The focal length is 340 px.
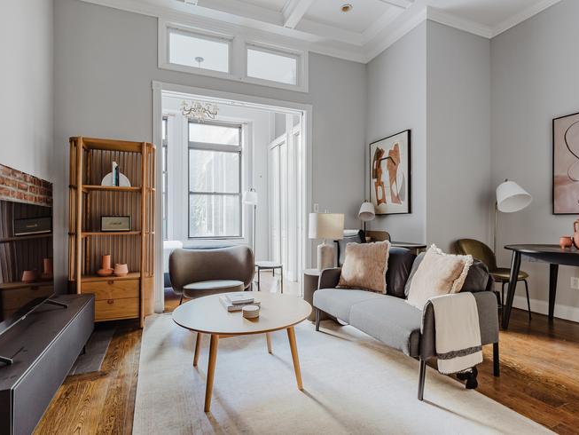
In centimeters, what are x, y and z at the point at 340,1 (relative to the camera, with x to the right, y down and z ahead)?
(58, -244, 385)

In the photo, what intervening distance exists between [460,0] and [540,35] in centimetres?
95

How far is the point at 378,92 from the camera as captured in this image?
15.3 feet

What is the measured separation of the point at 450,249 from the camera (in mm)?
4047

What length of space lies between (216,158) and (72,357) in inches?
196

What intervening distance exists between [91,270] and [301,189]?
8.72 feet

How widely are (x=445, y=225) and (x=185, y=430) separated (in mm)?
3427

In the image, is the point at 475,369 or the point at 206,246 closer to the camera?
the point at 475,369

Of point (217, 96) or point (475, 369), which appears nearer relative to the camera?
point (475, 369)

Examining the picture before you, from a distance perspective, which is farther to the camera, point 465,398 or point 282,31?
point 282,31

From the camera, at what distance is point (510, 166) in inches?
160

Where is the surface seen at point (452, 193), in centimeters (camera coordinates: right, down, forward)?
(190, -27, 404)

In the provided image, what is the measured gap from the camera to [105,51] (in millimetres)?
3496

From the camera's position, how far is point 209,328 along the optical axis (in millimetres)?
1906

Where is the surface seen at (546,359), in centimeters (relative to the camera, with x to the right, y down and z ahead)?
(188, 104, 256)

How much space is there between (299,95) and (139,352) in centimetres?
349

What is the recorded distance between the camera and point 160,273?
3.71m

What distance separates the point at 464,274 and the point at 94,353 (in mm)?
2747

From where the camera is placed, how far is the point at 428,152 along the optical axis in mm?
3905

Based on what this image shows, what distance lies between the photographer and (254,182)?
6703 mm

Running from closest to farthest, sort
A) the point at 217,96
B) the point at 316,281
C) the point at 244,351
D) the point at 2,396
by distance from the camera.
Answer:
the point at 2,396 < the point at 244,351 < the point at 316,281 < the point at 217,96

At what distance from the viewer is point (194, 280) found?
3.76 meters

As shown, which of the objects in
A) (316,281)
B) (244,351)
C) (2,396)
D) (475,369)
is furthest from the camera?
(316,281)
